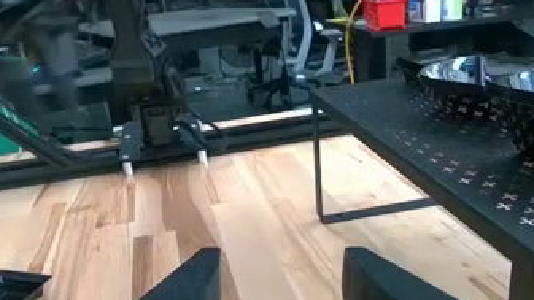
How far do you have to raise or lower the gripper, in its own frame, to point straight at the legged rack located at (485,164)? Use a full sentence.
The up/down offset of the legged rack located at (485,164) from the tool axis, in the end effector's frame, is 3.1 cm down.
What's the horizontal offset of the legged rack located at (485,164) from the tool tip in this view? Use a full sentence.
The side offset from the fingertips to the legged rack located at (485,164) works out to 11.6 cm right.
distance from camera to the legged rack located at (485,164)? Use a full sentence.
Looking through the camera, the legged rack located at (485,164) is about 27.2 cm away.
